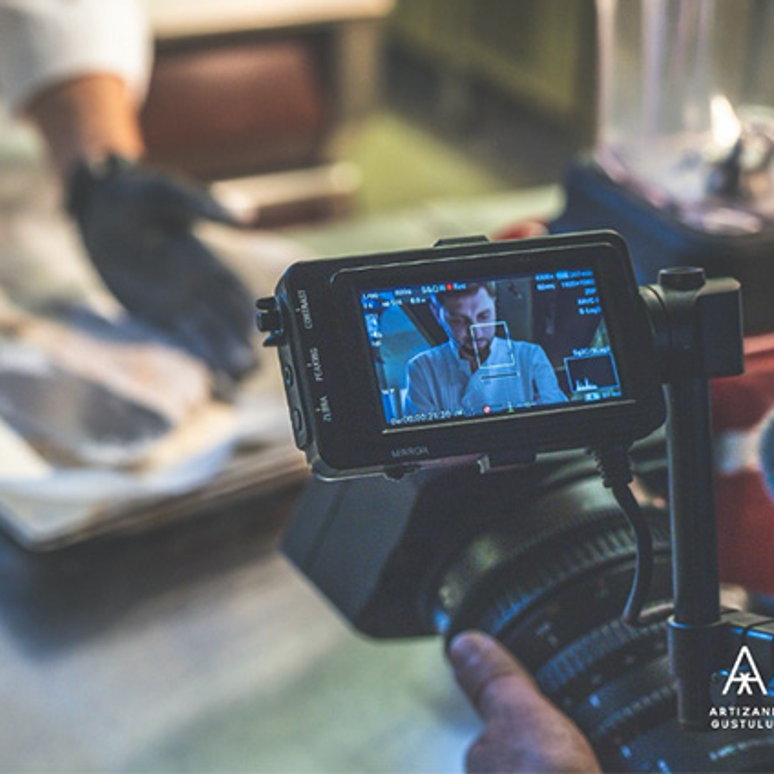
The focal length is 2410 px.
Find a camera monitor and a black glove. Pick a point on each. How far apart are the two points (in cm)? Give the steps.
Camera monitor: pixel (464, 353), depth: about 101.1 cm
Black glove: pixel (165, 260), depth: about 169.1 cm
Difference in the image plane: about 13.6 cm
Depth difference = 169.1 - 101.1 = 68.0 cm
Straight-line distance = sqrt(difference in the image plane^2 + depth difference^2) = sqrt(13.6^2 + 68.0^2) = 69.3 cm
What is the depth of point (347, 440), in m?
0.99
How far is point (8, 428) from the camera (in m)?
1.55
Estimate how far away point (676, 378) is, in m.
1.02
